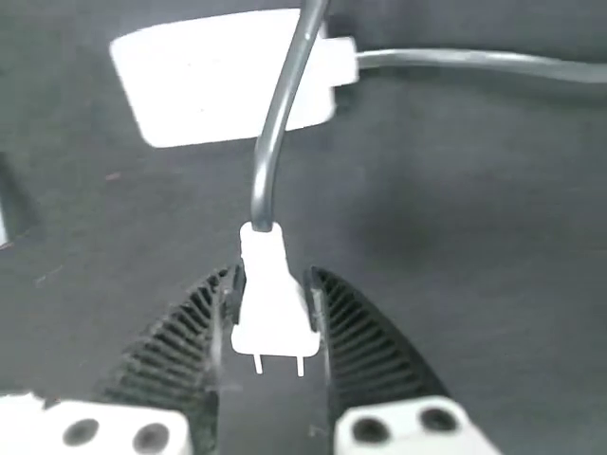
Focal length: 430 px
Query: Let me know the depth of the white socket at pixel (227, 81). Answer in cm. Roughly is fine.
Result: Somewhere near 12 centimeters.
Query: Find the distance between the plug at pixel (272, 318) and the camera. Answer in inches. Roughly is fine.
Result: 5 inches from the camera.
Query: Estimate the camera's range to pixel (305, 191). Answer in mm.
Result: Maybe 153 millimeters.
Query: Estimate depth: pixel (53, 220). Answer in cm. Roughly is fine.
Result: The depth is 17 centimeters.
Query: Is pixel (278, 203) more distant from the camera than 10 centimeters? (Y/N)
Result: Y
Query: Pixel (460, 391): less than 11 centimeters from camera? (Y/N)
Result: N
